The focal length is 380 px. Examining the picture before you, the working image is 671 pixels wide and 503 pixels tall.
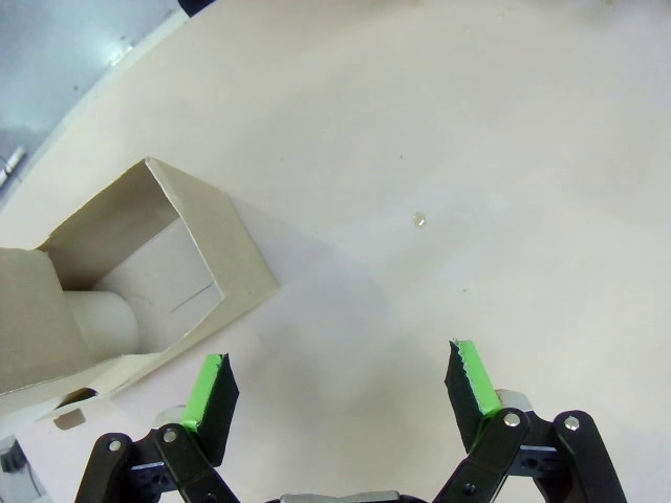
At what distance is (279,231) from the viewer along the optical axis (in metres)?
0.247

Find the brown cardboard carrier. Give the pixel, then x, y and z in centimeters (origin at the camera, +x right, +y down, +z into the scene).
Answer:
[147,267], at (-14.0, 0.8, 25.9)

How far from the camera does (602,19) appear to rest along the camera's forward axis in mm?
224

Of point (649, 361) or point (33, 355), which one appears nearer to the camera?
point (33, 355)

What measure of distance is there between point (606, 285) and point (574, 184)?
7.3 centimetres

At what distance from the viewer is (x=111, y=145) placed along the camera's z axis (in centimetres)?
27.3

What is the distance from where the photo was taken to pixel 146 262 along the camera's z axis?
260 millimetres

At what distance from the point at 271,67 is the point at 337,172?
10.0 cm

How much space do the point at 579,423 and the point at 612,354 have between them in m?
0.178

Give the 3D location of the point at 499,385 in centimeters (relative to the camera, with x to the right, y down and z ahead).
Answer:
(10.6, 8.3, 22.1)

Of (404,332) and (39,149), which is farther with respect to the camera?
(39,149)

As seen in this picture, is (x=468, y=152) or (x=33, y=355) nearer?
(x=33, y=355)

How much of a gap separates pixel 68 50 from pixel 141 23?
0.428 m

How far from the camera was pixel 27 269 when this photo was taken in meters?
0.151

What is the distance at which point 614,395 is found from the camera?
8.16 inches

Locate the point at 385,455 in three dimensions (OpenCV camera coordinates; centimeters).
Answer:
(3.3, 13.1, 22.7)

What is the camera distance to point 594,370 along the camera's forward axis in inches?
8.32

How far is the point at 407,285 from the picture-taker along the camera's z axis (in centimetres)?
23.4
